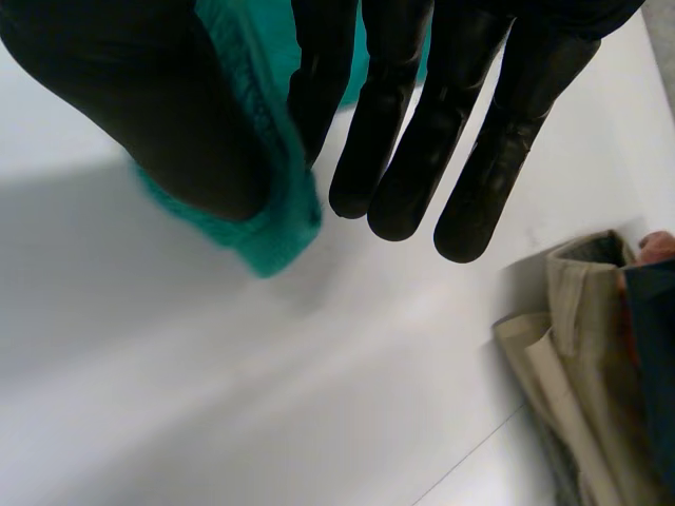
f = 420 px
Input: The surface at column 101, row 197 closer than 10 centimeters to the lens?
Output: No.
Input: Which of the surface at column 149, row 454 and the surface at column 432, row 320 is at the front, depth-wise? Tell me briefly.
Output: The surface at column 149, row 454, by the look of it.
Input: Could you work out the distance between the surface at column 120, row 392 and the surface at column 176, row 376? Round it. Tell me briefly.
Output: About 2 centimeters.
Input: What's the z-distance of the surface at column 176, row 376 from the camera? Round it. Tell me briefly.
Output: 19 centimeters, roughly.
Input: depth of the surface at column 349, row 289
Round it. Tell me briefly.
Output: About 25 centimeters from the camera.
Input: Please tell me the depth of the surface at column 105, row 308 as seen from the camera. Round it. Tell me briefly.
Output: Roughly 18 centimeters from the viewpoint.
Input: Using depth, how far is the surface at column 105, row 308 from the surface at column 432, row 320? Round it. Tell me briefly.
Output: My estimate is 19 centimeters.
